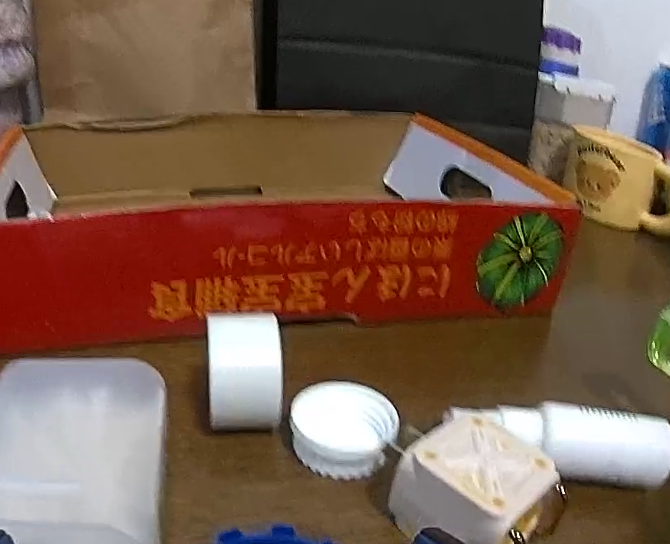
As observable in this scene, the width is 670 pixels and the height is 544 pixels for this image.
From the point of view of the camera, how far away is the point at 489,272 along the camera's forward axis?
1.094 feet

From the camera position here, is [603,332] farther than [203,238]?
Yes

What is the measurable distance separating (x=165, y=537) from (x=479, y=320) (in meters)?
0.222

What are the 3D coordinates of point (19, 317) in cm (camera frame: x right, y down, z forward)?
(-14.4, 1.8, 25.8)

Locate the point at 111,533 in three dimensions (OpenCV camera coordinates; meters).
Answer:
(-0.057, 0.067, 0.142)

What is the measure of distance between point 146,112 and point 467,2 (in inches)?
12.36

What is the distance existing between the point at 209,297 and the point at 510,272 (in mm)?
166

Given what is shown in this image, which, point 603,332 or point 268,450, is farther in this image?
point 603,332

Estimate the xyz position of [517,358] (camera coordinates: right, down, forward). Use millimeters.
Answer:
(96, 42, 313)

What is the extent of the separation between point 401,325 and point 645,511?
0.523 feet

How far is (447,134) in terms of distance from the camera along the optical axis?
0.479 m

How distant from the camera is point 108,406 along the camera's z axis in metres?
0.178

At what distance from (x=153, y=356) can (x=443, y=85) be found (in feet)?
1.310

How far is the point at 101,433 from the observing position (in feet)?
0.539

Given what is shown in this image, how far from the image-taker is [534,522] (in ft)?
0.597

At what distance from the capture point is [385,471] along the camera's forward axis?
0.223 meters

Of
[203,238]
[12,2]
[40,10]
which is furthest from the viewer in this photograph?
[40,10]

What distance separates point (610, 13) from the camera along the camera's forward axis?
2.225ft

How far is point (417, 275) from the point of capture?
31.9 centimetres

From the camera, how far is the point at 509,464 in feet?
0.618

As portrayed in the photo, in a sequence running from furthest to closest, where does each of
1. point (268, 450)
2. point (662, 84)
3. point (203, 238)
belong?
point (662, 84), point (203, 238), point (268, 450)

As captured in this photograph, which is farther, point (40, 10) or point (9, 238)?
point (40, 10)

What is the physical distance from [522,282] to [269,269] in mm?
150
